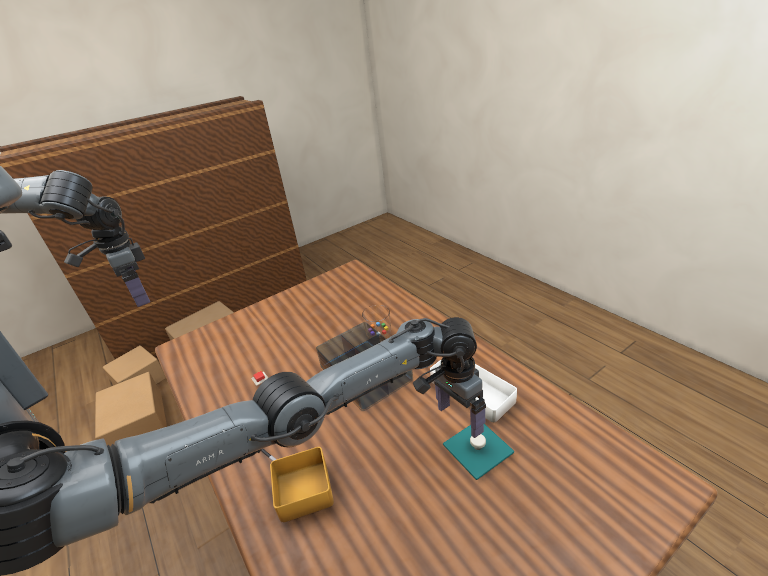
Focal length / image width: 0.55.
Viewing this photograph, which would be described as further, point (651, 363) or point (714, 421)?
point (651, 363)

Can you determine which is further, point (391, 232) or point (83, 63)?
point (391, 232)

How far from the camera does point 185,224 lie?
8.050 feet

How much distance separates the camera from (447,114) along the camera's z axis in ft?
9.82

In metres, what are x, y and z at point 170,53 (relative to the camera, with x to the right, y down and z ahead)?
(-1.308, -1.436, 2.666)

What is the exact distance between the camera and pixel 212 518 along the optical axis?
175.9 cm

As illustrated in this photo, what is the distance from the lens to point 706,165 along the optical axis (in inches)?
73.46

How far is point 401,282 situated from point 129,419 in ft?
5.91

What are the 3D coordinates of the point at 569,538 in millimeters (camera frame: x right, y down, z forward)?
(360, 486, 845)

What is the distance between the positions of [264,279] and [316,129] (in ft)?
4.33

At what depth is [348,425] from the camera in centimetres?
113.4

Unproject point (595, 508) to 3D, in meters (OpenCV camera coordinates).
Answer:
(0.431, 0.449, 0.887)

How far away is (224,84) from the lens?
114.40 inches

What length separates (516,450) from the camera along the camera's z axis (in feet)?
3.34

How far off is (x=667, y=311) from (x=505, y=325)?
2.701ft

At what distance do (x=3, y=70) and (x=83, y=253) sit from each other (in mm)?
2151

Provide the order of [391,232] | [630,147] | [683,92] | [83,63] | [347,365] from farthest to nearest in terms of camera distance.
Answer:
1. [391,232]
2. [83,63]
3. [630,147]
4. [683,92]
5. [347,365]

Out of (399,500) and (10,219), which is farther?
(10,219)

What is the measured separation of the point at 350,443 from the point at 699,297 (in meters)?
1.94

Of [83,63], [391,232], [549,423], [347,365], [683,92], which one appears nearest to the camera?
[347,365]

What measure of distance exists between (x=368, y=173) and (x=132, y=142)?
2047mm

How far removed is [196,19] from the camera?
8.778 feet

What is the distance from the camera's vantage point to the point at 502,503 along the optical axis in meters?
0.92
